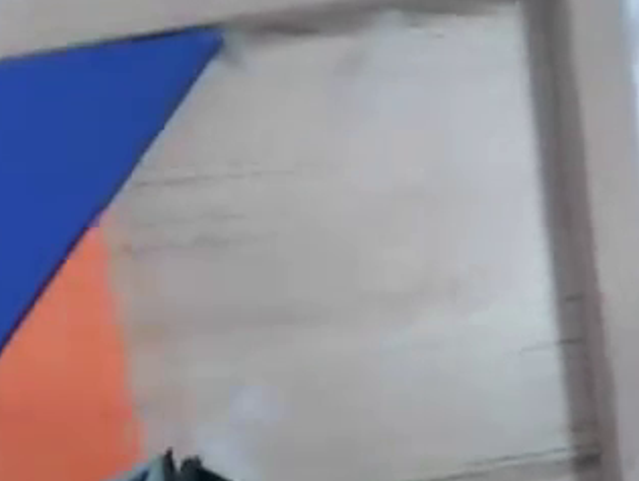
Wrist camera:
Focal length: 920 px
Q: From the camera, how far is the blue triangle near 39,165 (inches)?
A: 4.8 inches
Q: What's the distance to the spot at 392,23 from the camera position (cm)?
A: 13.6 centimeters
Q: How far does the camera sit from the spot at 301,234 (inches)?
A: 5.3 inches
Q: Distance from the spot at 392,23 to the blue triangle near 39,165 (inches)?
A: 2.1 inches
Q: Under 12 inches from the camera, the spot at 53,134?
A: yep
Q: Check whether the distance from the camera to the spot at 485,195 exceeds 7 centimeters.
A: yep
